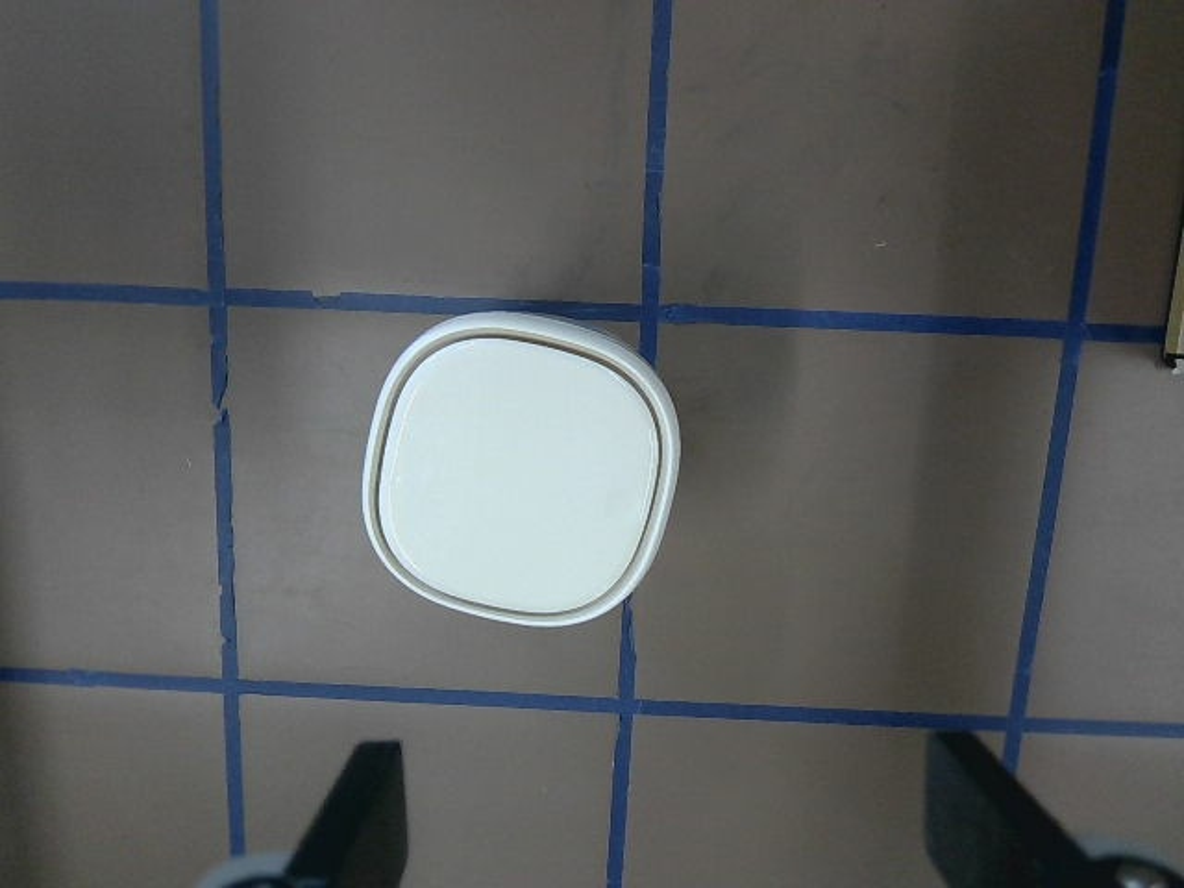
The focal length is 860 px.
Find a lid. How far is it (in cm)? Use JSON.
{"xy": [524, 448], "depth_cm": 35.5}
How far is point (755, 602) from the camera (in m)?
0.51
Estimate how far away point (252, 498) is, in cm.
50.8
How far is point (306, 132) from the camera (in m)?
0.46
